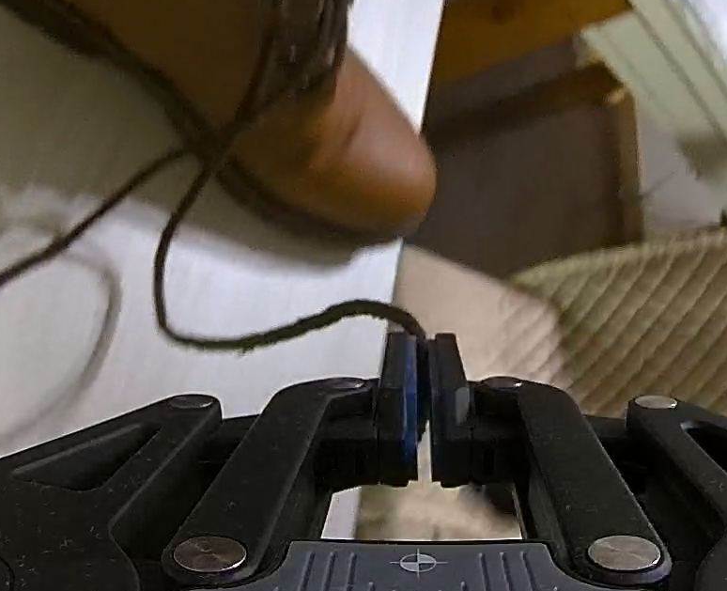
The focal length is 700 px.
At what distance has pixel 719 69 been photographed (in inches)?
32.61

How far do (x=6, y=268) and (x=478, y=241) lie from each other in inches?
55.33

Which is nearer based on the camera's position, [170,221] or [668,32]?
[170,221]

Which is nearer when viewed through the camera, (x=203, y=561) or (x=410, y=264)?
(x=203, y=561)

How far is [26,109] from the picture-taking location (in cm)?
26.2

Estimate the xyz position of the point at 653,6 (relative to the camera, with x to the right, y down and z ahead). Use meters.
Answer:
(0.356, -0.347, 0.754)

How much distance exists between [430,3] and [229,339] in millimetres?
304

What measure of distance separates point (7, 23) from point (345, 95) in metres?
0.155

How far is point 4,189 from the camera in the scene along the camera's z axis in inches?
9.94

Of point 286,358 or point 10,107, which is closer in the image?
point 10,107

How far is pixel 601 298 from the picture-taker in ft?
3.047

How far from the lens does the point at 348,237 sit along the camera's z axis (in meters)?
0.373

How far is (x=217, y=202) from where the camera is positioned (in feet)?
1.070

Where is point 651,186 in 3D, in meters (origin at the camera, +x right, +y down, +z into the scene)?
(0.913, -0.328, 2.076)

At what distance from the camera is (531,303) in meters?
0.923

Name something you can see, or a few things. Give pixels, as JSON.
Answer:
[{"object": "dark brown lace", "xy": [265, 334]}]

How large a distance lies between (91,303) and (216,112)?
0.098m

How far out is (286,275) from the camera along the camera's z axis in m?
0.349
